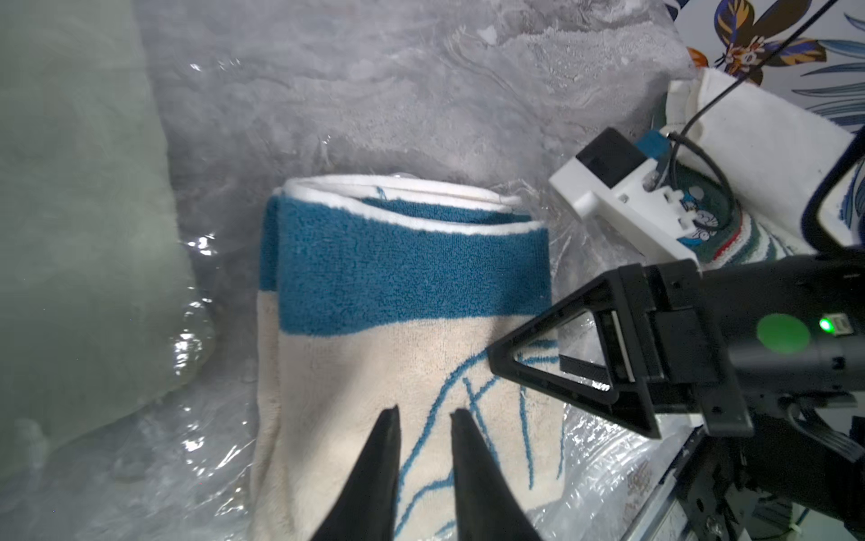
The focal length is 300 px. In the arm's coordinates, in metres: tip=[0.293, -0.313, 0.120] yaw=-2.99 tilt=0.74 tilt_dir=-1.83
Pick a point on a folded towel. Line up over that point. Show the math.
Folded towel: pixel (375, 337)
Where the gripper would land: (382, 388)
Gap right in the image ≈ -0.005 m
Gap up in the image ≈ 0.025 m
Image right, in the arm's axes = (cos(yaw), sin(yaw)) = (cos(-2.99), sin(-2.99)) = (-0.989, -0.151)
Image up, in the arm's axes = (-sin(yaw), cos(yaw)) = (0.151, -0.989)
Move = gap right × image right + gap up × image up = -0.005 × (-0.989, -0.151) + 0.025 × (0.151, -0.989) = (0.009, -0.024) m
New position = tip + move = (0.293, -0.313) + (0.009, -0.024) = (0.302, -0.337) m
Length of the move = √(0.009² + (-0.024)²) = 0.026 m
Lined up before the move (within 0.02 m)? 0.026 ≥ 0.02, so no
